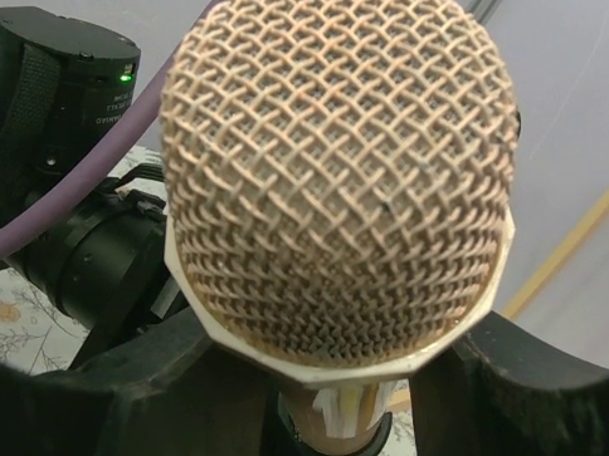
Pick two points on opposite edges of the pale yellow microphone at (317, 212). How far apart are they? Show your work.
True size ≈ 4.5 cm
Edge pixels: (169, 212), (510, 212)
Apparent size = 510 − 169 = 341 px
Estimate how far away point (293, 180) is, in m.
0.061
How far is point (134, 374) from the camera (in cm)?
6.9
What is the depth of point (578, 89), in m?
0.758
